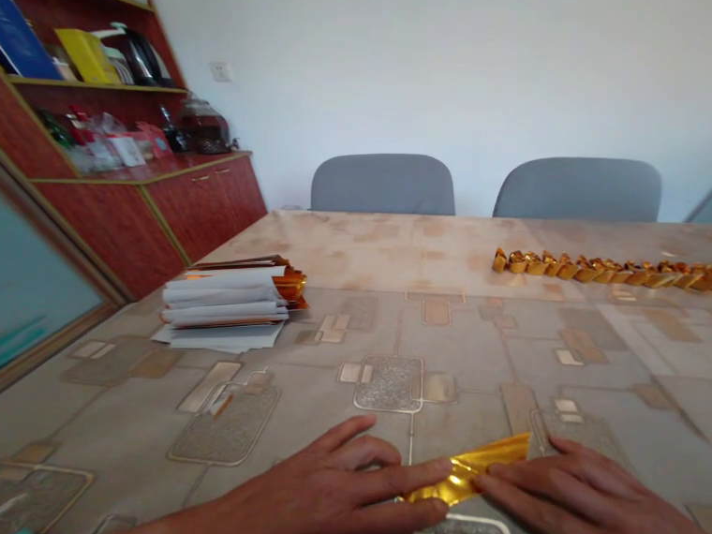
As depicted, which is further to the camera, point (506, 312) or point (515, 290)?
point (515, 290)

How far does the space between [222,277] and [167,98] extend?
5.806 ft

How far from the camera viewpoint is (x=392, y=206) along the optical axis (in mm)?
836

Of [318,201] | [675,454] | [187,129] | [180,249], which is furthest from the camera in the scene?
[187,129]

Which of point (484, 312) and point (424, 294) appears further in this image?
point (424, 294)

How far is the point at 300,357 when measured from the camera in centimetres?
34.2

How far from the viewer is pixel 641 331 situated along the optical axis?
1.092 feet

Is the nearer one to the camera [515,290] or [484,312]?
[484,312]

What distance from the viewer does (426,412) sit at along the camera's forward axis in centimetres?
26.7

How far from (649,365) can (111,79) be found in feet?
6.284

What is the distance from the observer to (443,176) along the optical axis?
0.816m

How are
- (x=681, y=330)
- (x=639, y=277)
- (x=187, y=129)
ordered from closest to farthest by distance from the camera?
(x=681, y=330), (x=639, y=277), (x=187, y=129)

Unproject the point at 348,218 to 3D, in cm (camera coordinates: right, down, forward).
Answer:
(-1.6, -16.3, 75.7)

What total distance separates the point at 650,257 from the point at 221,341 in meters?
0.735

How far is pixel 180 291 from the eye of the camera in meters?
0.362

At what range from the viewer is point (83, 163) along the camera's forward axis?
1.154m

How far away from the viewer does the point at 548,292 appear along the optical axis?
1.387ft

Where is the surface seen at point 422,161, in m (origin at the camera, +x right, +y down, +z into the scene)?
(0.187, -0.387, 0.800)

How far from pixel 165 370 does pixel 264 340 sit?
0.336 feet

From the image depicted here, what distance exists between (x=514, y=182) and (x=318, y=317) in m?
0.686

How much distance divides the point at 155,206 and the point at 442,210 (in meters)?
1.042

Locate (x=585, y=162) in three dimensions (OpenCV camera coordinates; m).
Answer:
(0.579, -0.350, 0.681)

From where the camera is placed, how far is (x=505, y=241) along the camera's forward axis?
600mm
